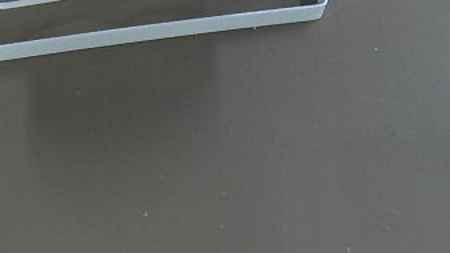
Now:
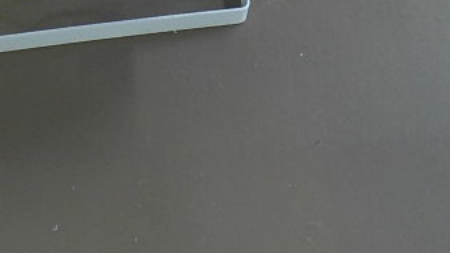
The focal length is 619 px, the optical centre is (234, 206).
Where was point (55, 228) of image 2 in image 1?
[145, 214]
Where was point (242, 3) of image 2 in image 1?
[319, 0]
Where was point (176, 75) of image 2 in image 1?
[256, 69]
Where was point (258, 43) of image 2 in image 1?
[334, 38]
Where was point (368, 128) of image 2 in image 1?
[441, 120]
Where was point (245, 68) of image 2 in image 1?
[322, 63]
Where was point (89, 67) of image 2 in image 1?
[174, 62]
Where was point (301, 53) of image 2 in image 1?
[375, 48]
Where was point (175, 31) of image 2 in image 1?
[254, 27]
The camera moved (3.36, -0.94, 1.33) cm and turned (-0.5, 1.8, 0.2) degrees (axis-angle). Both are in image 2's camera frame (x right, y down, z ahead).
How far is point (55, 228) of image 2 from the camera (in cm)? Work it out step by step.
Same point in image 1: (145, 214)
Lens distortion: small
With the camera's turn undone = (145, 214) rotated by (0.5, -1.8, -0.2) degrees = (125, 209)
Shift in x = 125 - 55 = 70 px
Pixels from centre = 125 - 234 = -109 px
Depth = (focal length × move right - pixels from centre × move ahead) / shift = (619 × 3.36 - (-109) × 1.33) / 70 = (2079.84 - (-144.97)) / 70 = 2224.81 / 70 = 31.8 cm
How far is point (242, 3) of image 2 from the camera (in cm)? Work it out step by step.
Same point in image 1: (319, 0)
Lens distortion: small
With the camera's turn undone = (319, 0) rotated by (0.5, -1.8, -0.2) degrees = (299, -5)
Shift in x = 299 - 242 = 57 px
Pixels from centre = 299 - 234 = 65 px
Depth = (focal length × move right - pixels from centre × move ahead) / shift = (619 × 3.36 - 65 × 1.33) / 57 = (2079.84 - 86.45) / 57 = 1993.39 / 57 = 35.0 cm
